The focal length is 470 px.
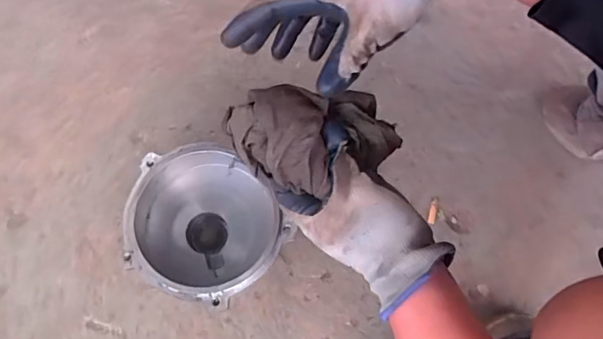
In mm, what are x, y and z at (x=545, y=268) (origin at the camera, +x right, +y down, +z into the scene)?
(357, 146, 689)

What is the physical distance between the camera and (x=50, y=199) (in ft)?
2.278

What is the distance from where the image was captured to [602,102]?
640 mm

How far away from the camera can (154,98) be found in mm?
747

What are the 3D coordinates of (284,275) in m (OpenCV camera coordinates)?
(-0.024, 0.153, 0.678)

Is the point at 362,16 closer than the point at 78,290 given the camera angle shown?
Yes

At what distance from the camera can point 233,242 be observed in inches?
24.56

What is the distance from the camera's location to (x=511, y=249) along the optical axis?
0.702m

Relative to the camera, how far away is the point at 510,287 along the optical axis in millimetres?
675

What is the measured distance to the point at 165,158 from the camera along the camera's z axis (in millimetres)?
604

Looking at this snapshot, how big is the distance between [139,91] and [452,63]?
20.40 inches

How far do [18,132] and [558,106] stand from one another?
0.849 metres

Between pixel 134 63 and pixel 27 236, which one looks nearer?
pixel 27 236

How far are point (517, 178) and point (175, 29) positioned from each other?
60.6cm

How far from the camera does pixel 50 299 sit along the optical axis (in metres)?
0.651

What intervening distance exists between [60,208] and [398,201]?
53.7cm

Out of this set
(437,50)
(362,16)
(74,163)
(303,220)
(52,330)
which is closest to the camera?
(362,16)

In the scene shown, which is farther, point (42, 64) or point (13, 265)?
point (42, 64)

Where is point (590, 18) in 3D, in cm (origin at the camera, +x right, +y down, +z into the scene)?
(29.6, -15.4, 48.1)

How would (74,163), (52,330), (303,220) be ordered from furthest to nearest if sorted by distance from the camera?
1. (74,163)
2. (52,330)
3. (303,220)

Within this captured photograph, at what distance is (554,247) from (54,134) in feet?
2.561

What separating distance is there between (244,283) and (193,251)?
10.3cm

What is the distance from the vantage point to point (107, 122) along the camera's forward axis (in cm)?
73.3
